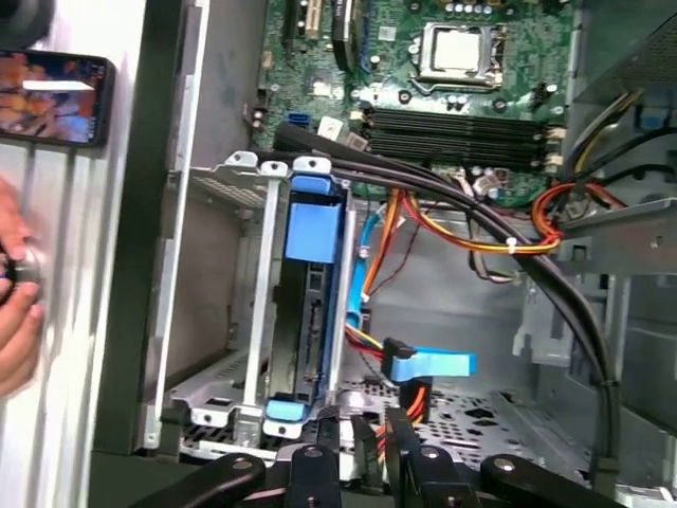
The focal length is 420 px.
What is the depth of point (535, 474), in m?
0.101
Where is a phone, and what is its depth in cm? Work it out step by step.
Location: (55, 94)
Edges: (49, 143), (58, 53)
Size in the image = sqrt((58 - 49)^2 + (143 - 53)^2) = 90 px
Physical size ≈ 7.9 cm
Depth = focal length * physical size / size in the image = 420 * 7.9 / 90 = 36.9 cm
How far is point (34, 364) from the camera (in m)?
0.370
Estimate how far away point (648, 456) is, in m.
0.191
